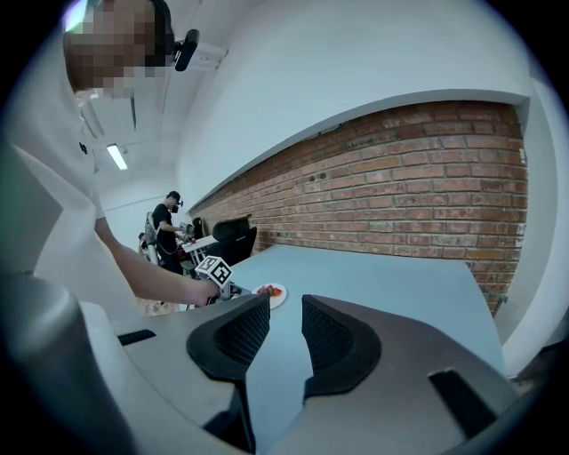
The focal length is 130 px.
Input: Say whether point [292, 223] sits closer to the lens than the plate at [279, 299] does. True or false?
Output: false
Input: How far away from the viewer does point [315, 291] sit (cm)?
Output: 47.9
Input: From the plate at [279, 299], how far is point [390, 166] (cm)?
Output: 70.8
Input: Point [211, 222]: more than 400 centimetres from the lens or not? True or false?
Output: false
Input: Which sits further from the lens, point [390, 166] or point [275, 237]?
Output: point [275, 237]
